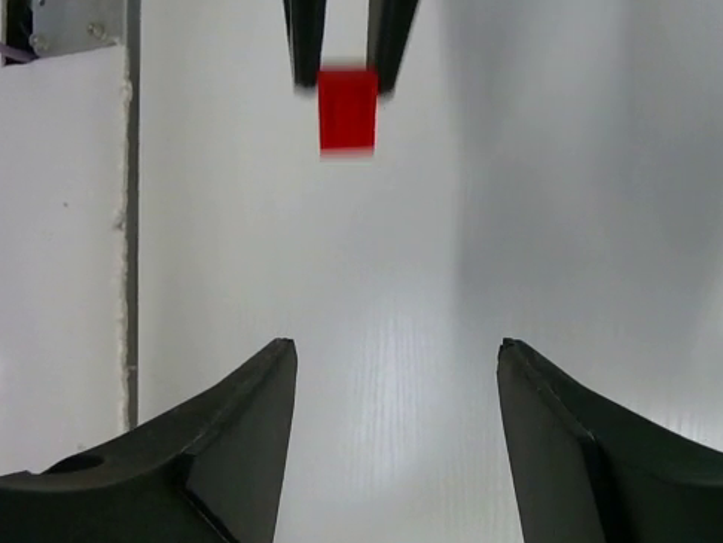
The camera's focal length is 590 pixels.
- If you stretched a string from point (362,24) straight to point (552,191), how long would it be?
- roughly 146 mm
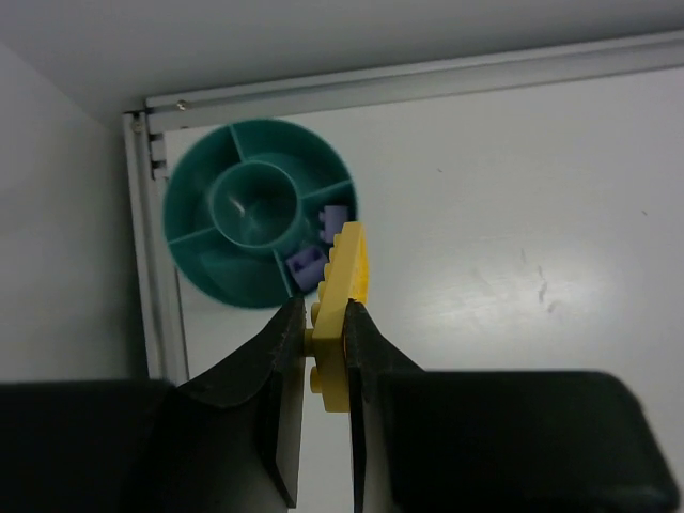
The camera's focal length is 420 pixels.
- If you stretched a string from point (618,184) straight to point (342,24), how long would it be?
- roughly 320 mm
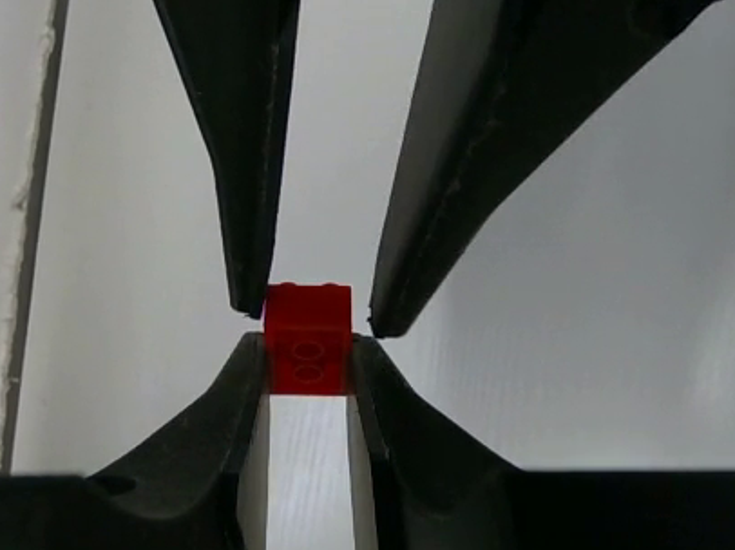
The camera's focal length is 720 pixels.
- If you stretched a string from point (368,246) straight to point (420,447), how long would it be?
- roughly 225 mm
